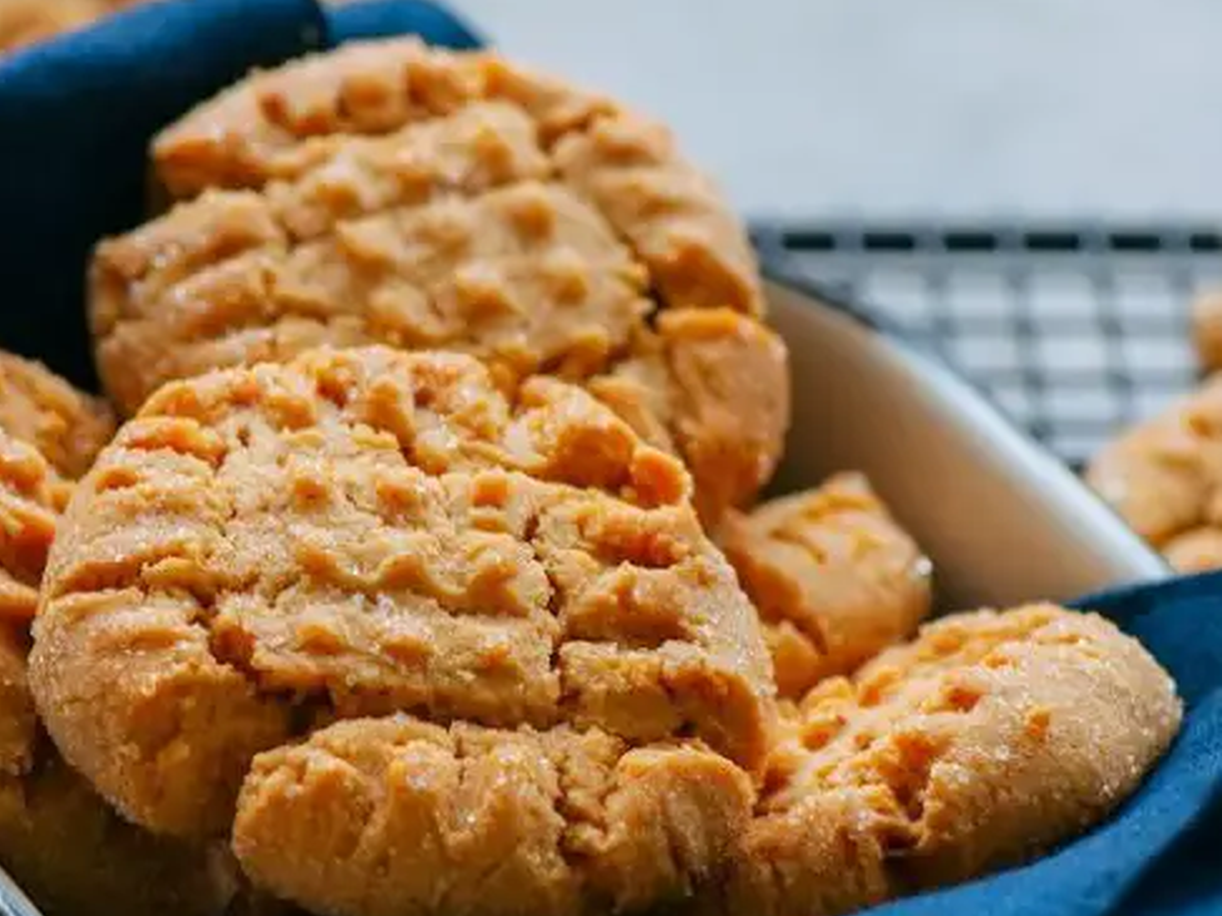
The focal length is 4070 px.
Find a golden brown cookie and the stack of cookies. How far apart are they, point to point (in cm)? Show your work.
Golden brown cookie: pixel (397, 618), depth ≈ 36.2 cm
Stack of cookies: pixel (435, 563), depth ≈ 36.7 cm
Difference in the image plane ≈ 0.6 cm
Depth difference = 36.7 − 36.2 = 0.5 cm
Distance = √(difference in the image plane² + depth difference²) = √(0.6² + 0.5²) = 0.8 cm
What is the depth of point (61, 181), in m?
0.427
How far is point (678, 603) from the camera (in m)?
0.370
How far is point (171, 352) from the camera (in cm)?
40.6
